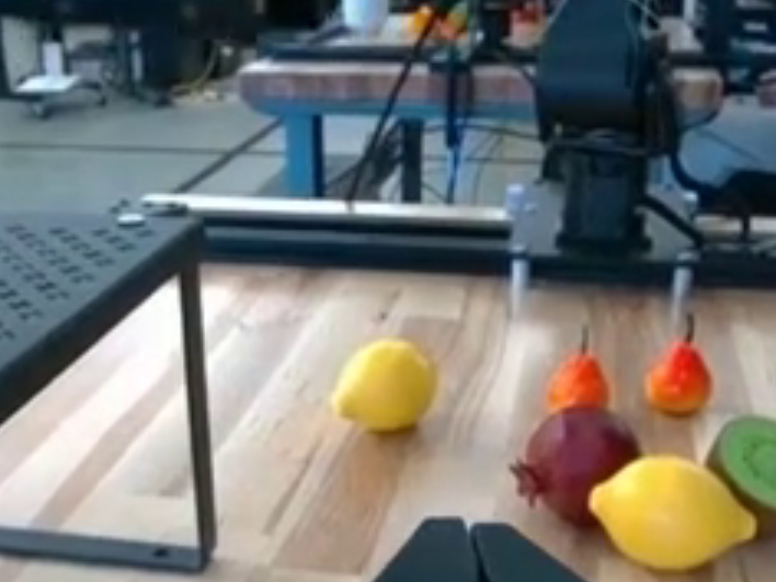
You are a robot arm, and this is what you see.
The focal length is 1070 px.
What's the actual width across the round yellow toy lemon at pixel (665, 508)? Roughly is fine.
46mm
Let me know the depth of the round yellow toy lemon at pixel (665, 508). Roughly is fine.
402mm
